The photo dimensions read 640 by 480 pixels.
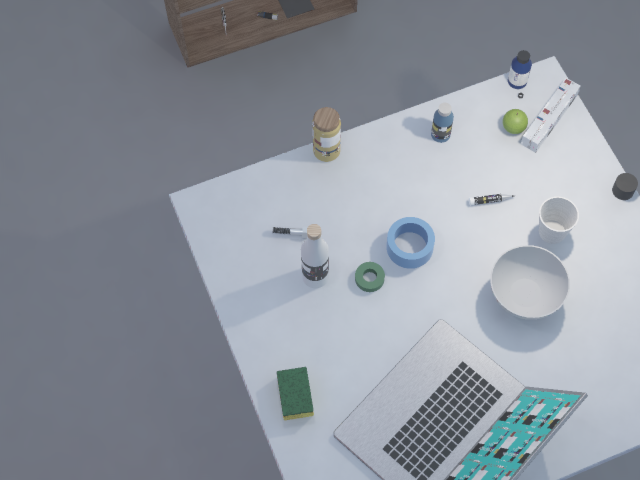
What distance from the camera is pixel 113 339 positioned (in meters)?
3.469

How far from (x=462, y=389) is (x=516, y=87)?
2.591 ft

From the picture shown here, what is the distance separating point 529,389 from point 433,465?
26.2 centimetres

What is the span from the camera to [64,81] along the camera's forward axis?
388.1cm

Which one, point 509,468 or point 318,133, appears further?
point 318,133

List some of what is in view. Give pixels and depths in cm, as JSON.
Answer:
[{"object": "box", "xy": [550, 115], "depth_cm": 272.5}]

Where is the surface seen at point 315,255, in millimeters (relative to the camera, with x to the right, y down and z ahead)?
(-10, 33, 2438)

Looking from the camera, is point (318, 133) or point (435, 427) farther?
point (318, 133)

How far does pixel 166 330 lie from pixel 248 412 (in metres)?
0.363

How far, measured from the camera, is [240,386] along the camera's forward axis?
11.155 ft

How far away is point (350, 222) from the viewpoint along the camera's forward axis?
8.689ft

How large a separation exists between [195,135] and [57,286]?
2.206 ft

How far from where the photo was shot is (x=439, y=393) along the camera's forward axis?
8.044 ft

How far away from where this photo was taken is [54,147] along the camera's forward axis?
3768mm

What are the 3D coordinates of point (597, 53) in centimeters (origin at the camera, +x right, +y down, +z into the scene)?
(94.3, -63.4, 391.1)

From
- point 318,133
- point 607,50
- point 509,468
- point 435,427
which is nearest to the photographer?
point 509,468

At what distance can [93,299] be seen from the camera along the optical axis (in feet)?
11.574

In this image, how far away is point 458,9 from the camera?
3.998m
